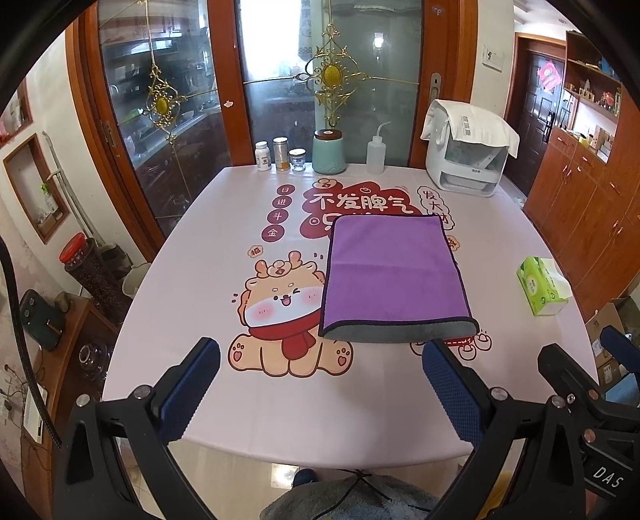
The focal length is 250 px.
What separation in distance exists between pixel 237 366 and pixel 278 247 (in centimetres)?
28.1

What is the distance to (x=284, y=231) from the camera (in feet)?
1.936

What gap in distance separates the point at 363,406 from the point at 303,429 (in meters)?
0.096

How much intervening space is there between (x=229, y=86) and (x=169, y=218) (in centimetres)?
80.4

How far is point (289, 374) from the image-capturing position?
0.365 m

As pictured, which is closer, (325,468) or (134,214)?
(325,468)

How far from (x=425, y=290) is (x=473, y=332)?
131 mm

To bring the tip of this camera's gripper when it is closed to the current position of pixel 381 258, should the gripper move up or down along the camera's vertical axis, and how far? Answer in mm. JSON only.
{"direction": "up", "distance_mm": 61}

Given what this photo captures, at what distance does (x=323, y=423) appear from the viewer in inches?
12.33

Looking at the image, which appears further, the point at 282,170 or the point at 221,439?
the point at 282,170

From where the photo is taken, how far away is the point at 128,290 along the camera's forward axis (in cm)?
121.9

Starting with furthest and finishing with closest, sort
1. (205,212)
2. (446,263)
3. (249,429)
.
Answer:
(205,212)
(446,263)
(249,429)

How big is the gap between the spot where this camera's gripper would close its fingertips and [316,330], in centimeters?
29.4

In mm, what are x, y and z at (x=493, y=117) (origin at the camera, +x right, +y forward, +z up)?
(543, 502, 474)

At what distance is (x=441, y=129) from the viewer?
22.68 inches

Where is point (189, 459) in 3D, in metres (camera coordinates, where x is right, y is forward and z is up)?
(-0.603, 0.781, -0.887)

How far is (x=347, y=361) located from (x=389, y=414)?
0.368ft

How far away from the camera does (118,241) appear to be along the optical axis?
117.2cm

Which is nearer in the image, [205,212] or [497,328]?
[497,328]

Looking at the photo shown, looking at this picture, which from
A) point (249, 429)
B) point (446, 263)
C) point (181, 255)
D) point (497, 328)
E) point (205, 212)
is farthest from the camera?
point (205, 212)

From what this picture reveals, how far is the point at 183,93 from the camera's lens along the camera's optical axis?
0.662 m

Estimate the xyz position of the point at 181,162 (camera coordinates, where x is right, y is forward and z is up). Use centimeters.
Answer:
(-61.4, 91.0, 48.9)

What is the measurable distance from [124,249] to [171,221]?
0.474 m

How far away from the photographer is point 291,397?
34.1 cm

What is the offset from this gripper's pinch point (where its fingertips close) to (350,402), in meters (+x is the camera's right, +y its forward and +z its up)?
(0.049, 0.203, -0.163)

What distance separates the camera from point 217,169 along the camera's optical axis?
0.940 metres

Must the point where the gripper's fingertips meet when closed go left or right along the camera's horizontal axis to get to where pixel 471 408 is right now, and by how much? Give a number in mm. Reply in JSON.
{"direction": "right", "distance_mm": 54}
